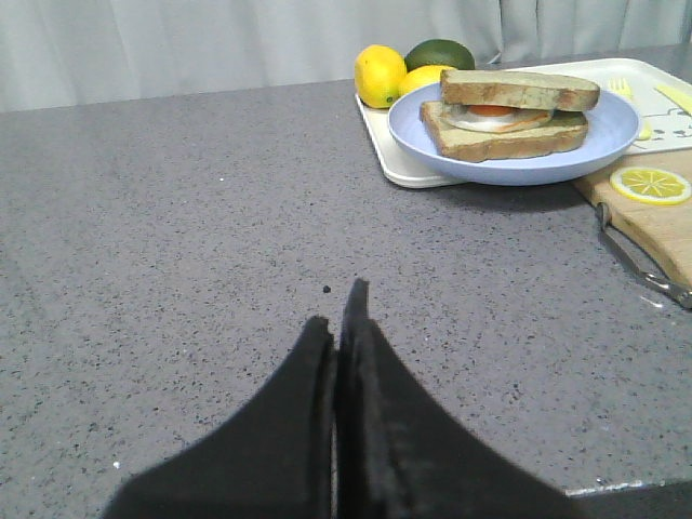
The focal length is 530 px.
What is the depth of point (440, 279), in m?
0.38
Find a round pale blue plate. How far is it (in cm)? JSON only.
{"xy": [613, 119], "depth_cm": 50.1}
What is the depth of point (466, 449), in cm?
7.0
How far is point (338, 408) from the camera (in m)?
0.11
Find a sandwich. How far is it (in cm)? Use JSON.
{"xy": [493, 114], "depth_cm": 48.0}
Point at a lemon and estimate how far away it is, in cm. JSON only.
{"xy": [381, 67], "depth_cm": 61.9}
